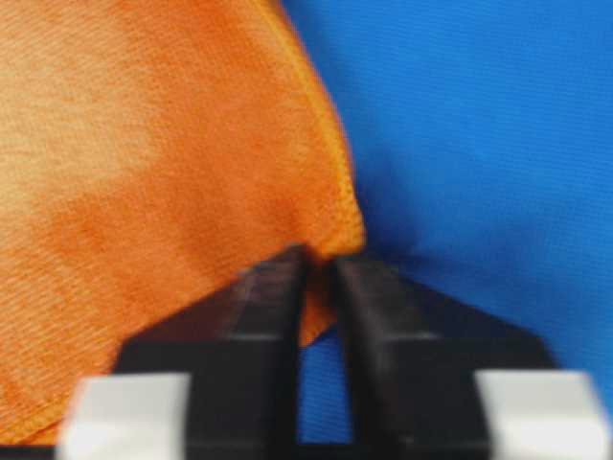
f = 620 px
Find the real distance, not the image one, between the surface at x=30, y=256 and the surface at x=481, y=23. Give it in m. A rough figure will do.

0.15

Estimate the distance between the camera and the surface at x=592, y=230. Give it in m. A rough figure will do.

0.17

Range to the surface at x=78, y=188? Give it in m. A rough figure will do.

0.18

